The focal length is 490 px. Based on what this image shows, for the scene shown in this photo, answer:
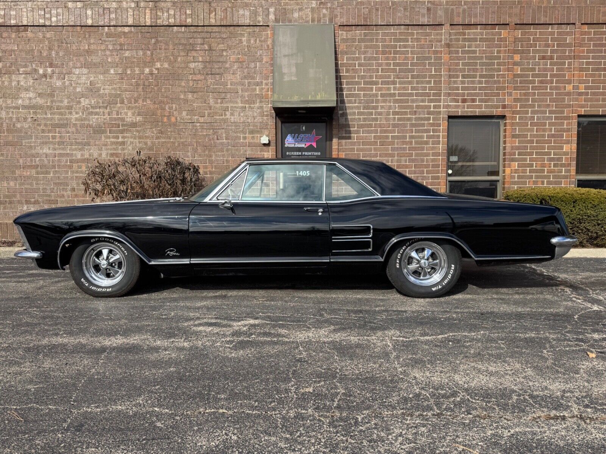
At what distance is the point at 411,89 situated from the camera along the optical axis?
9.95 meters

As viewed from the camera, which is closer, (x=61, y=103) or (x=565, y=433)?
(x=565, y=433)

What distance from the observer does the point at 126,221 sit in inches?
194

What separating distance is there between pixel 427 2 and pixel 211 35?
4.34m

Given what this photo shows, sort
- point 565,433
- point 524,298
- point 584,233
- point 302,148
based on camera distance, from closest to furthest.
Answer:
point 565,433 < point 524,298 < point 584,233 < point 302,148

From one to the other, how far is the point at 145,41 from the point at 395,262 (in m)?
7.51

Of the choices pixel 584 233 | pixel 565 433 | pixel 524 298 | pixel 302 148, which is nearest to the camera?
pixel 565 433

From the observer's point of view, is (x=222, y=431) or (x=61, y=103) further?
(x=61, y=103)

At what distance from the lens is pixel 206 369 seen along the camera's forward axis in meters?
3.21

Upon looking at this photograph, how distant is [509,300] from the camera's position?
4.92m

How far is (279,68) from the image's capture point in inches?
371

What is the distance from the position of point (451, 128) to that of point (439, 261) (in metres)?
5.85

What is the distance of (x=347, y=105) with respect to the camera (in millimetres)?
9961

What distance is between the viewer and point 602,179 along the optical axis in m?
10.3

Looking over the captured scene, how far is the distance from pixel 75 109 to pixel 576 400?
997cm

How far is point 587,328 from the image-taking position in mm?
4012

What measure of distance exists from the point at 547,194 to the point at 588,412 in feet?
22.3

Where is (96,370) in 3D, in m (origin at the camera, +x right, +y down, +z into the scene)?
(-1.34, 0.93, 3.20)

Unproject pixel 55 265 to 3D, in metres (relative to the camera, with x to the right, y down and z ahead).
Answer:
(-2.51, 0.39, 5.02)

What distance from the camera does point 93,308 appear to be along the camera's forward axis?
4672 mm

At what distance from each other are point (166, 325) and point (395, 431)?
2.33 metres

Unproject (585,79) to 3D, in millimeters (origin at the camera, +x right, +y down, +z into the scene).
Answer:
(5679, -2967, 9945)

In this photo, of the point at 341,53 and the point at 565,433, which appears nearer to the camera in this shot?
the point at 565,433
